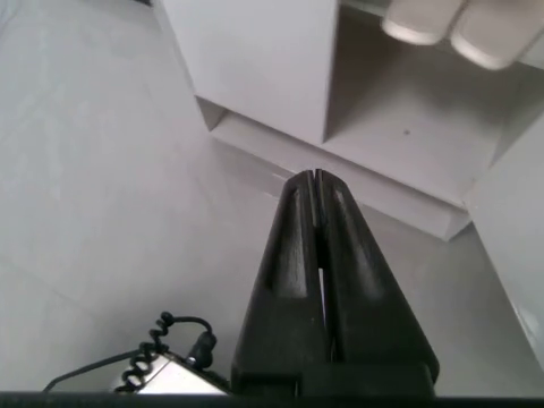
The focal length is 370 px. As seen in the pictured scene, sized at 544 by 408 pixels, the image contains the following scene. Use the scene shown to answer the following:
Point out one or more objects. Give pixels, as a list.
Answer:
- white slippers (472, 23)

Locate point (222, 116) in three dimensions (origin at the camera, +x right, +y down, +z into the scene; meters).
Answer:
(-0.100, -0.181, 0.764)

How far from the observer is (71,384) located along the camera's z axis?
2.122 feet

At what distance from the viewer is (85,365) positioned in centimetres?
66.3

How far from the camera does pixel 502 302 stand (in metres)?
0.58

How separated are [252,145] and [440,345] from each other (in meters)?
0.48

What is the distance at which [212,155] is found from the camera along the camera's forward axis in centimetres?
74.2

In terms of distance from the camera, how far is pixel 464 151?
0.55m

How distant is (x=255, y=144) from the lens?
0.73m

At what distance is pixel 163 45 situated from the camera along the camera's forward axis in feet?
2.87

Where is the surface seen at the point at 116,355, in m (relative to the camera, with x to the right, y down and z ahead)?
(-0.274, 0.267, 0.661)

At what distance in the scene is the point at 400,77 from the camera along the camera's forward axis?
615 millimetres
